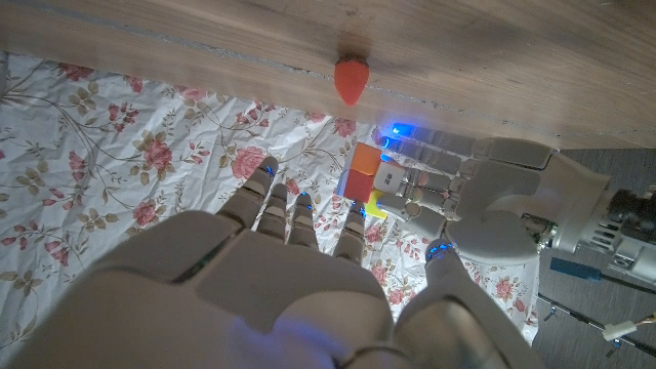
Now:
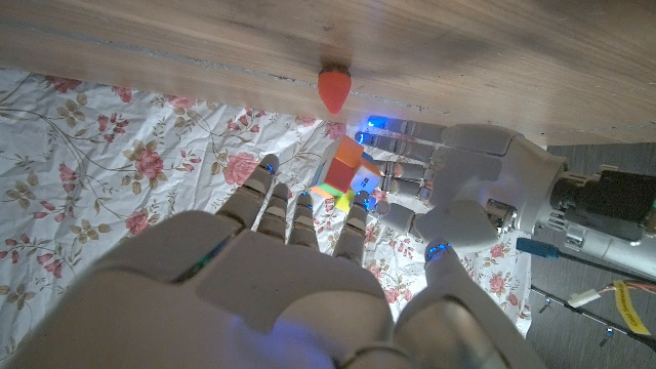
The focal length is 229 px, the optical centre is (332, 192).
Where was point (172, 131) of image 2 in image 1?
[182, 123]
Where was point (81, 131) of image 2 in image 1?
[91, 120]
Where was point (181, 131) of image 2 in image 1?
[191, 123]
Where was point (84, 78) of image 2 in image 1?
[96, 66]
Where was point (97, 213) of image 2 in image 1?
[105, 203]
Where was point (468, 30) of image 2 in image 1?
[500, 16]
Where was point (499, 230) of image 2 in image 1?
moved
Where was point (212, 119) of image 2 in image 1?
[222, 112]
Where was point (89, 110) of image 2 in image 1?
[100, 99]
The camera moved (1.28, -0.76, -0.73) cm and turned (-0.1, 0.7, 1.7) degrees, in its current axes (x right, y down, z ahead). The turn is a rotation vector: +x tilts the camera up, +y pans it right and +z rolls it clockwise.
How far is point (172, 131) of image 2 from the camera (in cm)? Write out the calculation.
Match in image 1: (182, 123)
Lens distortion: small
Corrected for the turn = (182, 123) rotated by (0.1, -0.7, -1.7) degrees = (176, 127)
Shift in x = 176 - 172 = 4 px, too small to triangulate
Estimated depth ~ 51.8 cm
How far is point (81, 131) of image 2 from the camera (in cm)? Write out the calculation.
Match in image 1: (91, 120)
Lens distortion: small
Corrected for the turn = (91, 120) rotated by (0.1, -0.7, -1.7) degrees = (83, 126)
Shift in y = 126 - 131 = -5 px, too small to triangulate
Estimated depth ~ 47.2 cm
